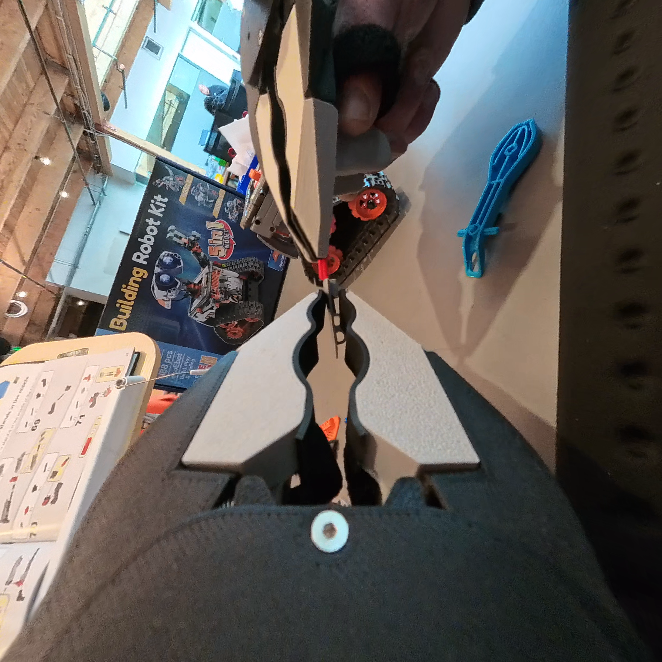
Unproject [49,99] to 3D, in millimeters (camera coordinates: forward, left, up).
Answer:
(4324, 4127, 3398)

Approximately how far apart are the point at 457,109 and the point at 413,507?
30.5cm

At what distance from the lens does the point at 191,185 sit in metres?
0.44

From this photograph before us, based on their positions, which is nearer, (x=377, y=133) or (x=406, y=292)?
(x=377, y=133)

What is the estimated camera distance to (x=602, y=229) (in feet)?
0.40

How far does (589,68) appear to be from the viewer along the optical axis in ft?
0.46

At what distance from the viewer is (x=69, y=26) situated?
383.1cm

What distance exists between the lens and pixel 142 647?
0.04 meters

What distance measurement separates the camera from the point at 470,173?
216mm

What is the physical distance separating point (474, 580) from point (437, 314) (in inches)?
7.05

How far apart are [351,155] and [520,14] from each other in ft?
0.68

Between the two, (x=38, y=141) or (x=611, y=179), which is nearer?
(x=611, y=179)

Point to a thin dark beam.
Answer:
(334, 317)

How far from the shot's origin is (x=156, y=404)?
0.44 m

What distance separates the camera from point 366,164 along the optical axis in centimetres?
15.1

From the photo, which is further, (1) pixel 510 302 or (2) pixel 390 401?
(1) pixel 510 302

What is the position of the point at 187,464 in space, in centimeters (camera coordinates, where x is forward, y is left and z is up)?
(6.4, 3.0, -2.8)

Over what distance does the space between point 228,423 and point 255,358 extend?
0.03 metres
